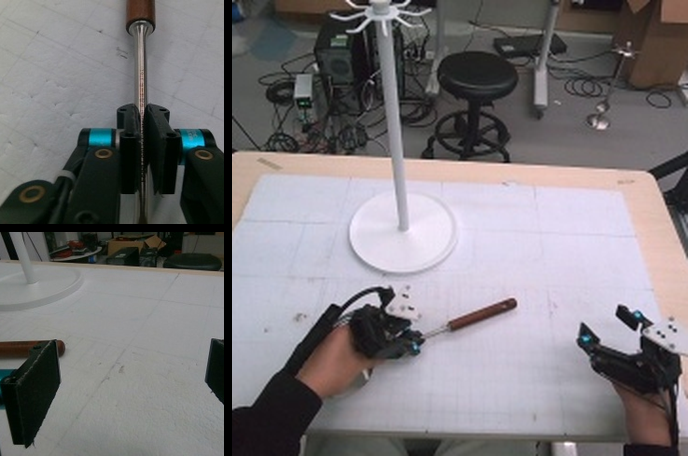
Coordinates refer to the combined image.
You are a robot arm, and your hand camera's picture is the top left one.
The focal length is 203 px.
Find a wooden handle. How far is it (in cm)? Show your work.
Pixel: (140, 14)
Edge pixels: (127, 17), (154, 17)
Span in the image = 154 - 127 = 27 px
Actual span ≈ 1.3 cm
Distance from the camera = focal length · actual span / span in the image = 203 · 1.3 / 27 = 9.8 cm
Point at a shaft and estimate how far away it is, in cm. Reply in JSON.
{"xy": [140, 93], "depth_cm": 9.4}
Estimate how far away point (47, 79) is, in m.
0.121
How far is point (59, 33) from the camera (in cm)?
13.0
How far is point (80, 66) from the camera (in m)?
0.123
